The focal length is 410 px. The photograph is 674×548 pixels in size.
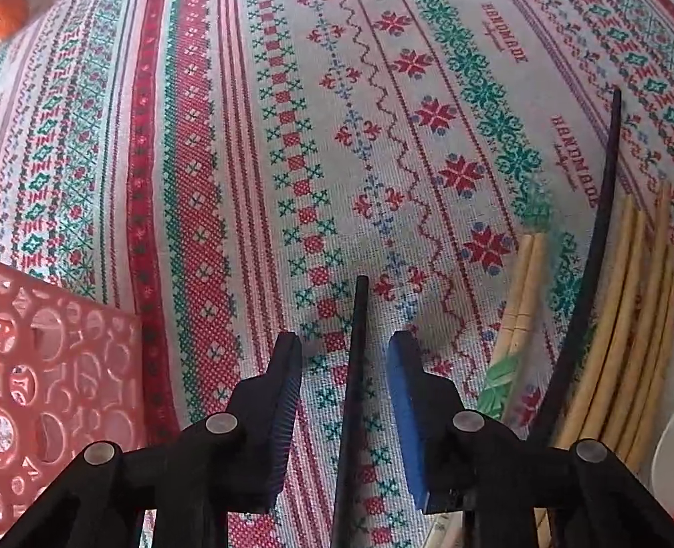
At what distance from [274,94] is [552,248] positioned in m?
0.128

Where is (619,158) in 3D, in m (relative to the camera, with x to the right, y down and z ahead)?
(0.116, -0.045, 0.134)

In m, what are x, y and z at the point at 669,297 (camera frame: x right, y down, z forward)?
(0.123, 0.012, 0.115)

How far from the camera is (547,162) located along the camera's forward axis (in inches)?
5.46

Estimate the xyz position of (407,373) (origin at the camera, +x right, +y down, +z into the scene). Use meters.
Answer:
(0.019, 0.027, 0.106)

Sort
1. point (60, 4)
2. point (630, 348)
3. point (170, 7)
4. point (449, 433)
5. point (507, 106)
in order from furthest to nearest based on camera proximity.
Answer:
1. point (60, 4)
2. point (170, 7)
3. point (507, 106)
4. point (630, 348)
5. point (449, 433)

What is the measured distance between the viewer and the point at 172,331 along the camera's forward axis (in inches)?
5.68

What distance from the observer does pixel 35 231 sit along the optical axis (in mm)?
166

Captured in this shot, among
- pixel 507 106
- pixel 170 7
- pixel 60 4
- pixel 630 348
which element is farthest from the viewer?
pixel 60 4

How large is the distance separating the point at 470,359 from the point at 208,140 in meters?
0.134

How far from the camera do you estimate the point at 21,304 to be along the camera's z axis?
86mm

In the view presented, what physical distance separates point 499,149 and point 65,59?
266 mm

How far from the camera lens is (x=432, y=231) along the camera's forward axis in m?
0.139

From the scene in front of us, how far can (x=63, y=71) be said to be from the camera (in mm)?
198

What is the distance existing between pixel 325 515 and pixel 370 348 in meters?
0.059

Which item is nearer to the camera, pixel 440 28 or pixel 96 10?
pixel 440 28

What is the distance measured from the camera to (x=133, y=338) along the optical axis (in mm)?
139

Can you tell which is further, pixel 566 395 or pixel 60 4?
pixel 60 4

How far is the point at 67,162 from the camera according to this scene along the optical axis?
17.4cm

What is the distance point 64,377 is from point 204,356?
2.06 inches

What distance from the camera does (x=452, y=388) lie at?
0.097 meters

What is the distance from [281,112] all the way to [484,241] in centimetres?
9.7

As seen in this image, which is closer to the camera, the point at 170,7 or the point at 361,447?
the point at 361,447
